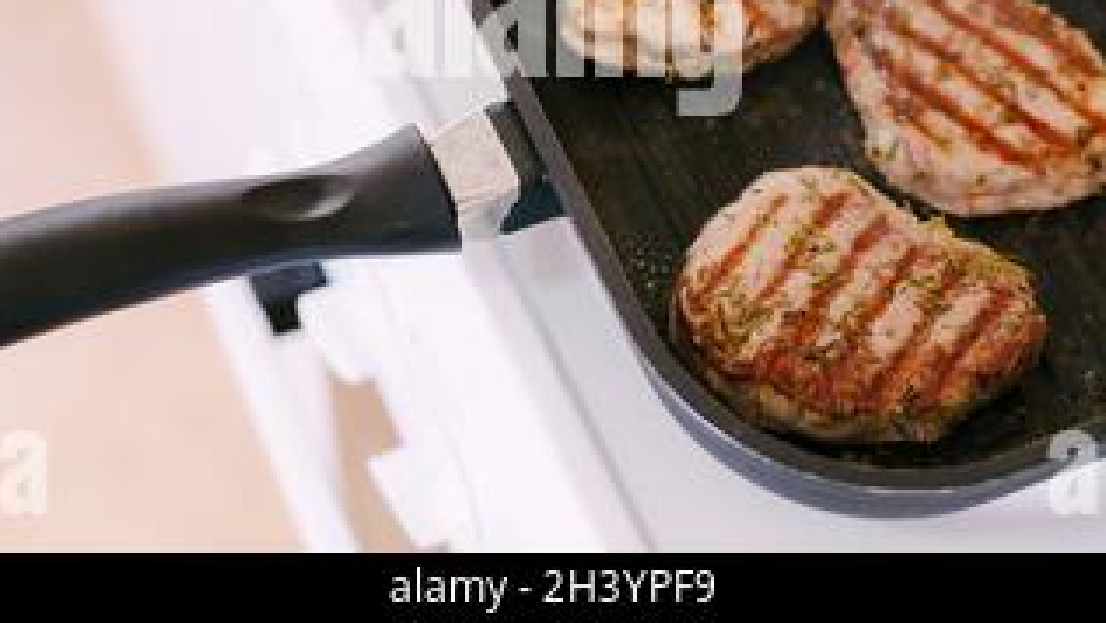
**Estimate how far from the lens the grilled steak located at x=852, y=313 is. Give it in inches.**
29.3 inches

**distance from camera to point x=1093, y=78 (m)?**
0.797 meters

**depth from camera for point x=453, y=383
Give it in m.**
0.777 meters

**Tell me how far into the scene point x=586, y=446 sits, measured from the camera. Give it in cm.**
73.4 centimeters

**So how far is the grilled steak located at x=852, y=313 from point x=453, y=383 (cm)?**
11.6 centimeters

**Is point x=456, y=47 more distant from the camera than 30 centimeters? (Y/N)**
Y

